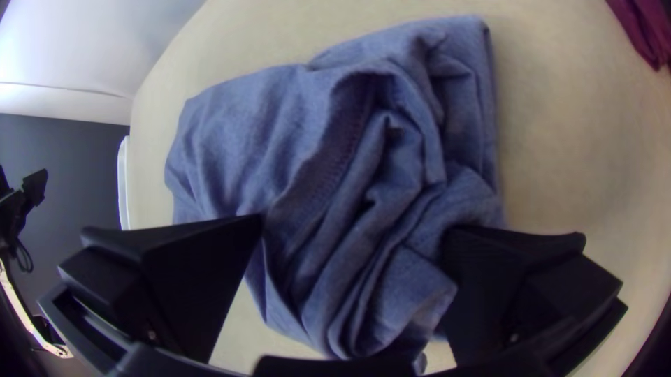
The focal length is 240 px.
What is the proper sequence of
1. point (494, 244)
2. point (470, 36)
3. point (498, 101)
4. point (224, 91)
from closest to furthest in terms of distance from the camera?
1. point (494, 244)
2. point (470, 36)
3. point (498, 101)
4. point (224, 91)

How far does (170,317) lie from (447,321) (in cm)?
9.2

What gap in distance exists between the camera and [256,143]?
116mm

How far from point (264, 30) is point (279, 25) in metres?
0.02

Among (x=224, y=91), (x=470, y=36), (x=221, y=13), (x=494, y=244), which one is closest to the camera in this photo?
(x=494, y=244)

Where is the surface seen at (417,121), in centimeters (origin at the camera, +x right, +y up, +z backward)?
(3.0, 1.4, -8.3)

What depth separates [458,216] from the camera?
0.07 metres

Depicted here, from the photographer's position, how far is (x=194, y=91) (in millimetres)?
275

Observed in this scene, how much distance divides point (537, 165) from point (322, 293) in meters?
0.12

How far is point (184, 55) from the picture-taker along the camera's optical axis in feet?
1.04

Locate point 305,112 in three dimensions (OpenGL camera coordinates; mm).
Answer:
(-14, 21, -103)

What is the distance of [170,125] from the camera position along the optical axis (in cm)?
32.1

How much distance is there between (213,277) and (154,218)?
0.46 m

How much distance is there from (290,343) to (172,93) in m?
0.40

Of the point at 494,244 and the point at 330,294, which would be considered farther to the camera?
the point at 330,294

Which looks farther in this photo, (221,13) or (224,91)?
(221,13)

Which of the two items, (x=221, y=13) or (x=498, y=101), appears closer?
(x=498, y=101)

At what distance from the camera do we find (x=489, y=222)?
0.253 feet

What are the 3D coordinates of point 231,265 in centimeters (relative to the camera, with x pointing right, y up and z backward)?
(-3.8, -3.9, -7.6)

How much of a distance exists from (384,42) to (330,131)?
44 millimetres

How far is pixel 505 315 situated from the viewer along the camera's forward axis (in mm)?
41

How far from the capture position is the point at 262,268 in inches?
3.90

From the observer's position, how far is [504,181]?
0.10m
